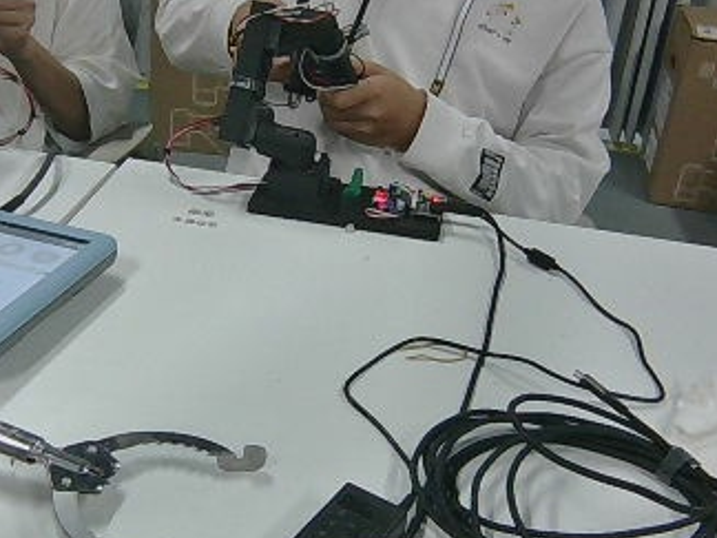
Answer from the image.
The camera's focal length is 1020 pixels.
Seen from the camera, pixel (231, 534) lies at a depth of 64.0 centimeters.
Pixel (452, 457) sits 71.4 centimeters from the camera.
The camera sees pixel (678, 397) at a depth of 82.1 centimeters.
Of pixel (341, 392) and pixel (5, 102), nearest the camera position is pixel (341, 392).
When pixel (310, 120) and pixel (403, 406) are compared by camera distance, the farther is pixel (310, 120).
The direct distance between pixel (310, 120) and pixel (341, 392) works out to 49.8 centimeters.
The segment joining pixel (403, 406) and pixel (452, 457) has a length of 7.4 centimeters.
